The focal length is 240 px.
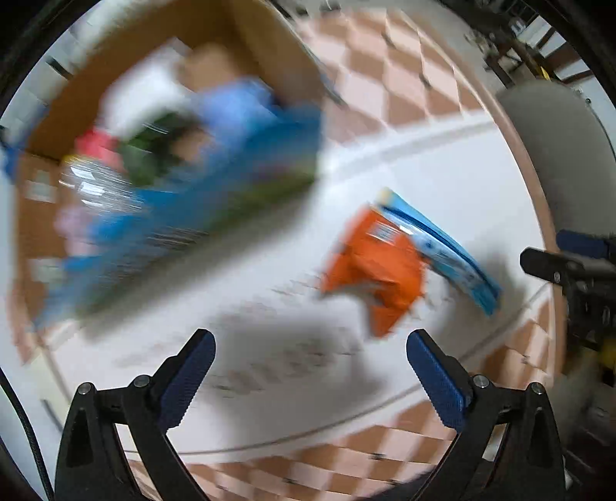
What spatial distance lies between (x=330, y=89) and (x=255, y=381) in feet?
0.888

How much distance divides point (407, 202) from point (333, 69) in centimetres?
15.5

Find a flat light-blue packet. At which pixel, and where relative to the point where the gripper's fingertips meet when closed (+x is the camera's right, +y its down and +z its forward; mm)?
(442, 246), offset (111, -46, 43)

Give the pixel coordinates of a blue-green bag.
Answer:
[192, 200]

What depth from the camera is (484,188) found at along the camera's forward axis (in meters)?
0.179

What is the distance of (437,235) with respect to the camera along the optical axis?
0.173 meters

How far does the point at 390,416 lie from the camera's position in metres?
0.177

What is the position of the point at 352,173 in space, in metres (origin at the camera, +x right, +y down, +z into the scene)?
(0.035, -0.070, 0.179)

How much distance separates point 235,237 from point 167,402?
14.0 centimetres

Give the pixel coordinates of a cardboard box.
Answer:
(261, 42)

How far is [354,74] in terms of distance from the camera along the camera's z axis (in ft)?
0.592

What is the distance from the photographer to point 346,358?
178 millimetres

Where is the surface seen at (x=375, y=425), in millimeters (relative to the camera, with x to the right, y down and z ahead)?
(63, 155, 177)

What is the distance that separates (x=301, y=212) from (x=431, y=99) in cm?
18.8

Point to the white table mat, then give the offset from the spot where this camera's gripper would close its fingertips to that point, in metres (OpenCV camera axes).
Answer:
(442, 174), offset (0.121, -0.113, 0.049)

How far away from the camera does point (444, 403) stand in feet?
0.196

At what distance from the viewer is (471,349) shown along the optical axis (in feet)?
0.588

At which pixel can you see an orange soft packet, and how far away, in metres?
(375,266), 0.156 metres

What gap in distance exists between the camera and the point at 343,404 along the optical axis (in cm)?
17.7
